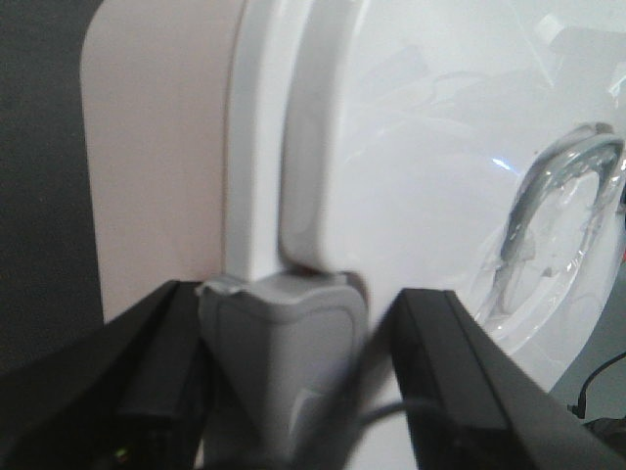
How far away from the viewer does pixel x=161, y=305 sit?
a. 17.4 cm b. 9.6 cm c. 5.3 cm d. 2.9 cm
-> b.
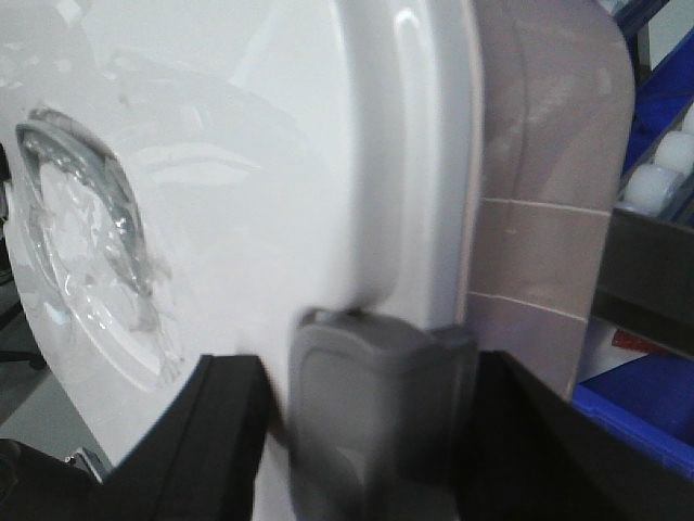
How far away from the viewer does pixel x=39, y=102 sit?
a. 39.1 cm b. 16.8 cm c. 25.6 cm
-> b.
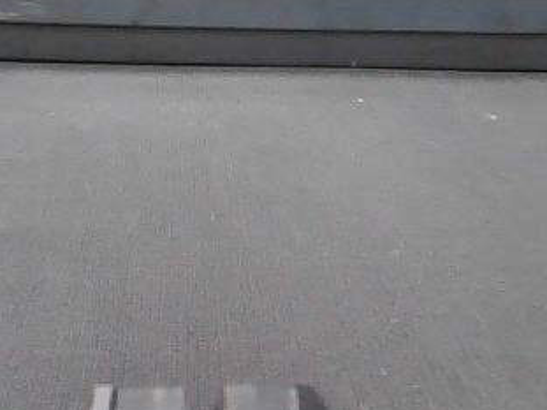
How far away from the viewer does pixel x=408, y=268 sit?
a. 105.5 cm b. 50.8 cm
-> b.
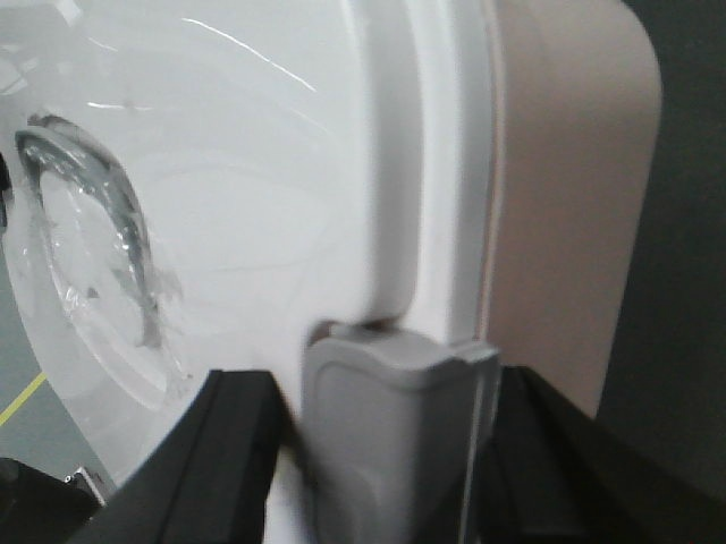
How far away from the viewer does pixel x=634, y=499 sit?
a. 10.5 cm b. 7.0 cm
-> b.
